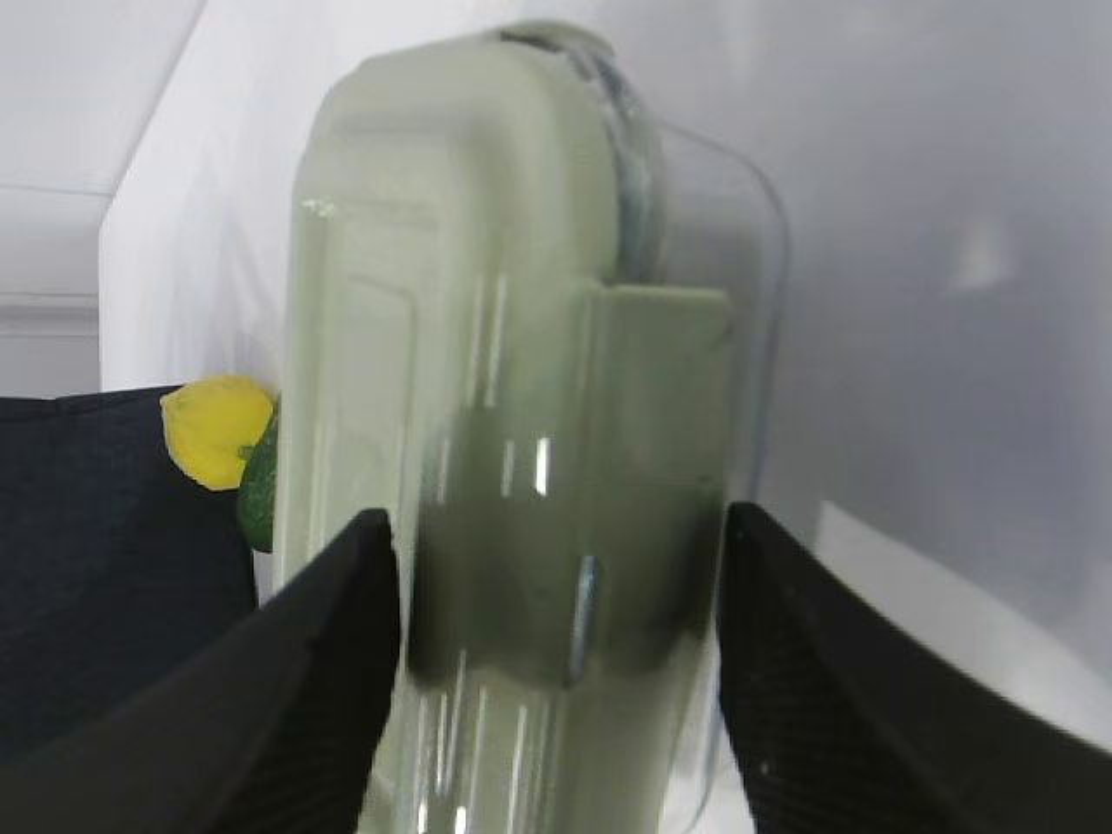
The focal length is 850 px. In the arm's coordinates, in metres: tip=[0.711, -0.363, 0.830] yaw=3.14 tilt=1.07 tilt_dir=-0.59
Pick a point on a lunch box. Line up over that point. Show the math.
Lunch box: at (520, 435)
Where the gripper would land: (551, 564)
Gap right in the image ≈ 0.015 m, after correcting for the viewing angle (in raw pixels, the point is left of the landing spot)
Gap up in the image ≈ 0.018 m
Image right, in the arm's axes = (cos(yaw), sin(yaw)) = (cos(3.14), sin(3.14)) = (-1.000, 0.002)
Image up, in the arm's axes = (-sin(yaw), cos(yaw)) = (-0.002, -1.000)
Move = gap right × image right + gap up × image up = 0.015 × (-1.000, 0.002) + 0.018 × (-0.002, -1.000) = (-0.015, -0.018) m
New position = tip + move = (0.711, -0.363) + (-0.015, -0.018) = (0.696, -0.381) m
Length of the move = √((-0.015)² + (-0.018)²) = 0.023 m
Already lined up (within 0.02 m)? 0.023 ≥ 0.02, so no
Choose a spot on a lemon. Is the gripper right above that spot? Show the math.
Lemon: at (216, 431)
Where the gripper would land: (551, 564)
Gap right in the image ≈ -0.279 m
Gap up in the image ≈ 0.027 m
Image right, in the arm's axes = (cos(yaw), sin(yaw)) = (cos(3.14), sin(3.14)) = (-1.000, 0.002)
Image up, in the arm's axes = (-sin(yaw), cos(yaw)) = (-0.002, -1.000)
Move = gap right × image right + gap up × image up = -0.279 × (-1.000, 0.002) + 0.027 × (-0.002, -1.000) = (0.279, -0.028) m
New position = tip + move = (0.711, -0.363) + (0.279, -0.028) = (0.990, -0.391) m
Length of the move = √(0.279² + (-0.028)²) = 0.280 m
Lined up (within 0.02 m)? 0.280 ≥ 0.02, so no
